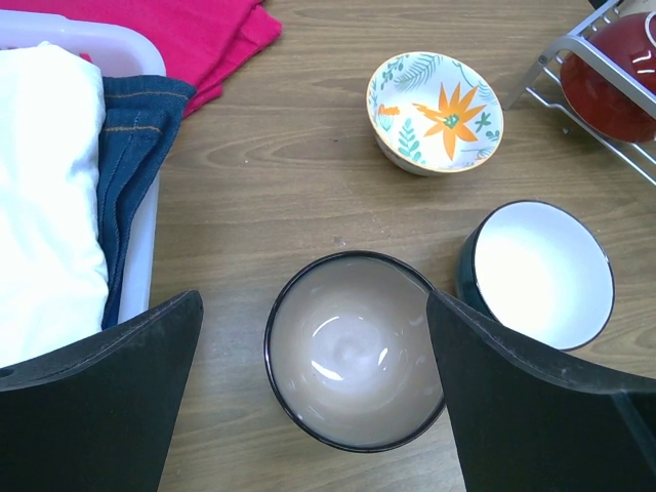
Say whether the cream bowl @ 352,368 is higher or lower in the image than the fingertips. The cream bowl @ 352,368 is lower in the image.
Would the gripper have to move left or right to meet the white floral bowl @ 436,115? Right!
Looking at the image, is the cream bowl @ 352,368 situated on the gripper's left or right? Right.
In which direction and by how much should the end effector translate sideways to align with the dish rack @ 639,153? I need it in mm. It's 335 millimetres to the right.
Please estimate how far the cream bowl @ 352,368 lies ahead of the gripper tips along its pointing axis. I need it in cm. It's 4.5 centimetres.
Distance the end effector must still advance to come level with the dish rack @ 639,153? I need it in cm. Approximately 26.9 centimetres.
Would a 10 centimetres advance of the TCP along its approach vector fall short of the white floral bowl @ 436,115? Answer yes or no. Yes
